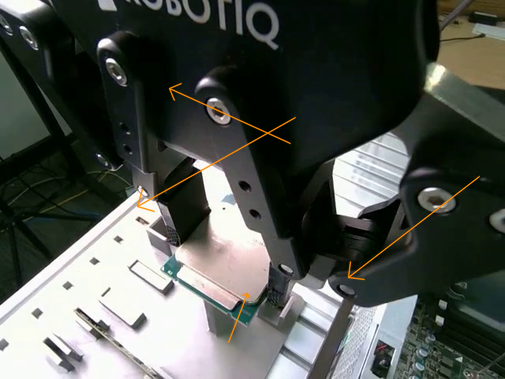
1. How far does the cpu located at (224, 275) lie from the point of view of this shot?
Maybe 149 millimetres.
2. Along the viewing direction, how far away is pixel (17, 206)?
Approximately 1468 millimetres.
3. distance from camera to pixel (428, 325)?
Approximately 334 millimetres.
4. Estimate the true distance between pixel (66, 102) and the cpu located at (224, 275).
Around 96 millimetres, point to point.
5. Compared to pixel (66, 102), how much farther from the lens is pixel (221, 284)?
Something like 42 millimetres.
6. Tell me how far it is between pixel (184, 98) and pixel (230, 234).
I'd say 91 millimetres.
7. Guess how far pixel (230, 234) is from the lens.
Looks like 160 millimetres.
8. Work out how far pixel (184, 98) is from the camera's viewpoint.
Looks like 82 millimetres.
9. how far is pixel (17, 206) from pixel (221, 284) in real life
Close to 1725 millimetres.
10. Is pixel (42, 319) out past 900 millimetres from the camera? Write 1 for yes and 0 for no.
0
